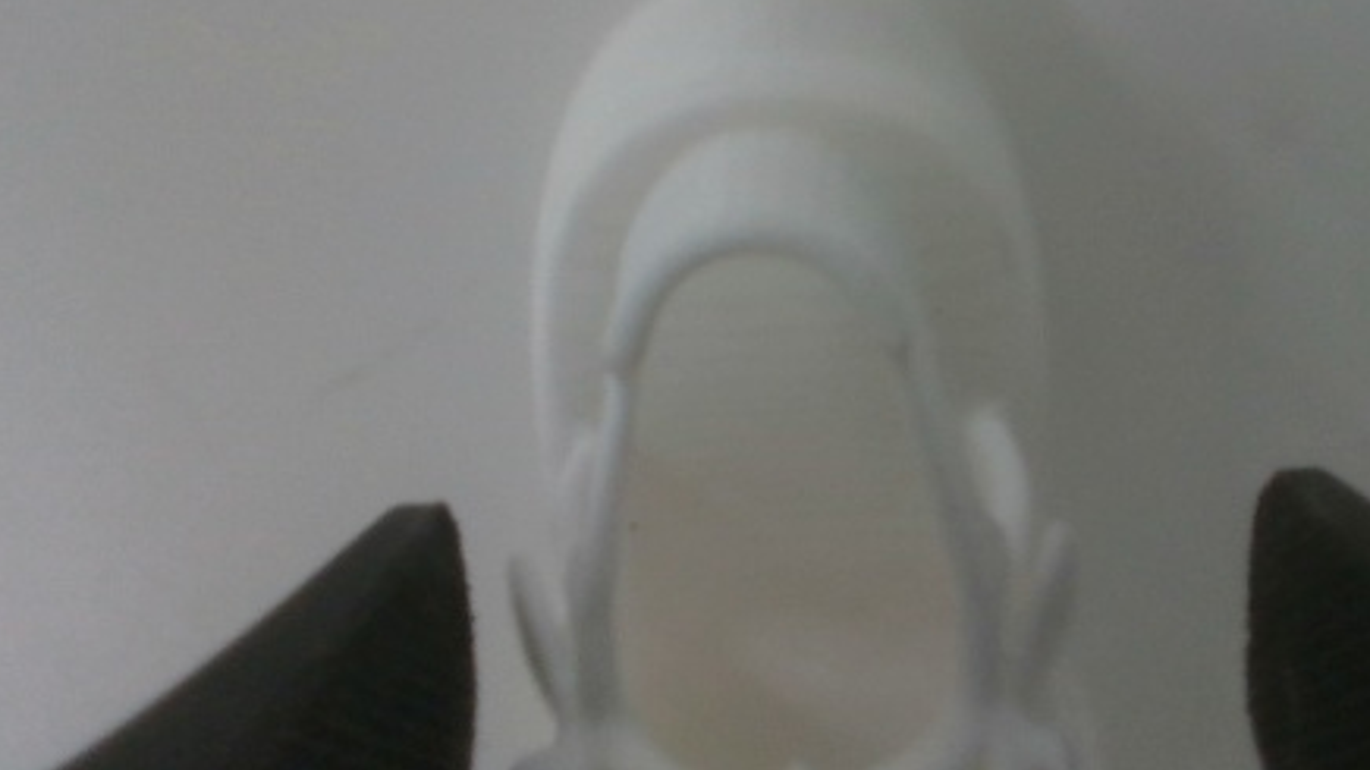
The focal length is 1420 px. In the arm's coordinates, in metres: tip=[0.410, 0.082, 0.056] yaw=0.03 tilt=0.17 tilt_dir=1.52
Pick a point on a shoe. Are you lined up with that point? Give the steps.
Shoe: at (780, 422)
Spot straight below the gripper: (869, 404)
Offset right in the picture: about -0.010 m
Offset up in the picture: about -0.002 m
Picture right, in the arm's axes = (cos(yaw), sin(yaw)) = (cos(0.03), sin(0.03)) = (1.000, 0.030)
Picture up, in the arm's axes = (-sin(yaw), cos(yaw)) = (-0.030, 1.000)
Move = offset right * picture right + offset up * picture up = -0.010 * (1.000, 0.030) + (-0.002) * (-0.030, 1.000) = (-0.010, -0.002) m
Goal = tip + move = (0.410, 0.082) + (-0.010, -0.002) = (0.400, 0.080) m
Distance to move = sqrt((-0.010)^2 + (-0.002)^2) = 0.010 m
Lined up (within 0.02 m)? 0.010 < 0.02, so yes
